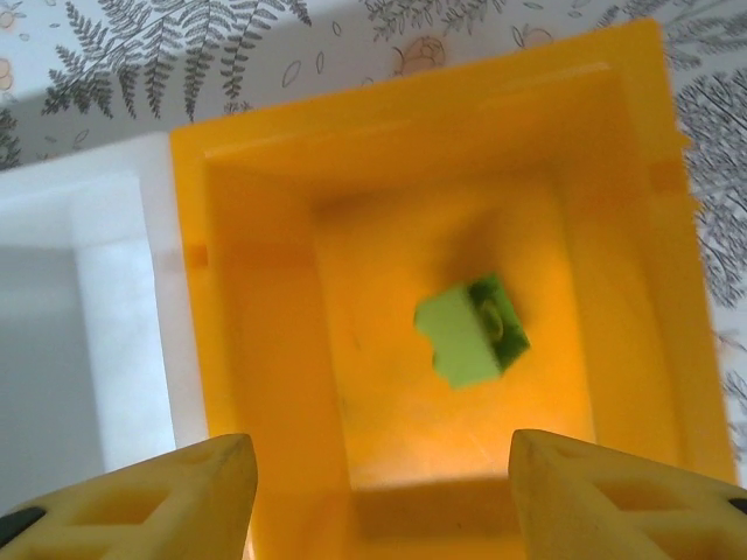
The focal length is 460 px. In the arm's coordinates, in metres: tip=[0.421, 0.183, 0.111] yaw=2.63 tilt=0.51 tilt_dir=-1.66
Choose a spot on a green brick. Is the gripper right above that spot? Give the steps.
Green brick: pixel (470, 330)
Going straight down, the gripper lands at: (431, 374)
Offset right in the image ≈ 0.016 m
Offset up in the image ≈ 0.020 m
Image right, in the arm's axes = (cos(yaw), sin(yaw)) = (cos(2.63), sin(2.63)) = (-0.872, 0.490)
Image up, in the arm's axes = (-sin(yaw), cos(yaw)) = (-0.490, -0.872)
Move = offset right × image right + offset up × image up = 0.016 × (-0.872, 0.490) + 0.020 × (-0.490, -0.872) = (-0.024, -0.010) m
New position = tip + move = (0.421, 0.183) + (-0.024, -0.010) = (0.397, 0.173) m
Length of the move = √((-0.024)² + (-0.010)²) = 0.026 m
Lined up (within 0.02 m)? 0.026 ≥ 0.02, so no
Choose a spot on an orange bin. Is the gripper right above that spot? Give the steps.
Orange bin: pixel (263, 350)
Going straight down, the gripper lands at: (431, 374)
Offset right in the image ≈ -0.042 m
Offset up in the image ≈ 0.017 m
Image right, in the arm's axes = (cos(yaw), sin(yaw)) = (cos(2.63), sin(2.63)) = (-0.872, 0.490)
Image up, in the arm's axes = (-sin(yaw), cos(yaw)) = (-0.490, -0.872)
Move = offset right × image right + offset up × image up = -0.042 × (-0.872, 0.490) + 0.017 × (-0.490, -0.872) = (0.028, -0.035) m
New position = tip + move = (0.421, 0.183) + (0.028, -0.035) = (0.449, 0.148) m
Length of the move = √(0.028² + (-0.035)²) = 0.045 m
Lined up (within 0.02 m)? 0.045 ≥ 0.02, so no
